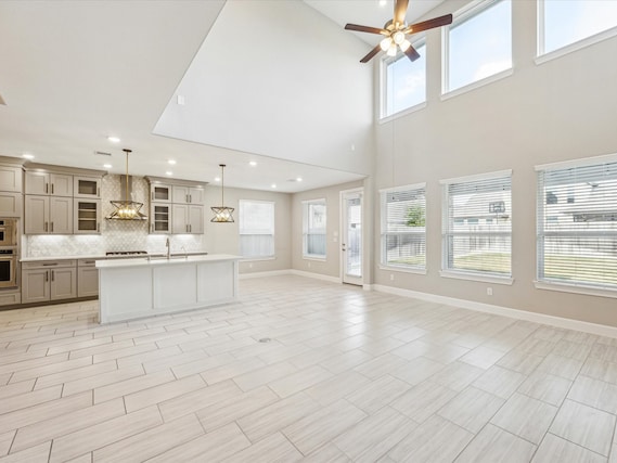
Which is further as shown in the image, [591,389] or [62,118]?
[62,118]

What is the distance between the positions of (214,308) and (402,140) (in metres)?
5.02

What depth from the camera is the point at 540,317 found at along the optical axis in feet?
13.7

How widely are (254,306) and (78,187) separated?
14.6ft

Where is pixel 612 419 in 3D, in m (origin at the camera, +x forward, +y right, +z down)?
(2.03, 2.20, 1.36)

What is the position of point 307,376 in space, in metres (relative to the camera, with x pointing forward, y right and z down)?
(2.75, 0.00, 1.35)

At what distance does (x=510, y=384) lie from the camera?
2531 millimetres

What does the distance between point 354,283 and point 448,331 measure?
3.52m

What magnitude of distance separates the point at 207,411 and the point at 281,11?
6.21 metres

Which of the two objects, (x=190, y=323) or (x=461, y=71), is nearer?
(x=190, y=323)

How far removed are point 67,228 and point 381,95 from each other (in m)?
7.21

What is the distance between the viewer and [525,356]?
3.10 meters

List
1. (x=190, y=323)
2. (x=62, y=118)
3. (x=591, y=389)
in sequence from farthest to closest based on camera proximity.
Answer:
(x=190, y=323), (x=62, y=118), (x=591, y=389)

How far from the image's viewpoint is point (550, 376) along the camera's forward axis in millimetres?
2641

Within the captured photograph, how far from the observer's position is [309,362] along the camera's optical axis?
304 centimetres

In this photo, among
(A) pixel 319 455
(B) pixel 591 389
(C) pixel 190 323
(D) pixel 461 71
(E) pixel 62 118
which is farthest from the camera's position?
(D) pixel 461 71

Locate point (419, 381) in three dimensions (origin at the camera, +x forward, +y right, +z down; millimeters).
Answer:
(2620, 1008, 1354)

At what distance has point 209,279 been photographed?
17.7ft

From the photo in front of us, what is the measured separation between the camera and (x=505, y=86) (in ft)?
15.2

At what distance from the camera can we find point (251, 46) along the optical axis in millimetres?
4961

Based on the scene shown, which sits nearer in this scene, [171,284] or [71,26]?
[71,26]

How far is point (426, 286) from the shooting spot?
5.67 meters

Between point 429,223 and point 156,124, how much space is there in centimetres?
483
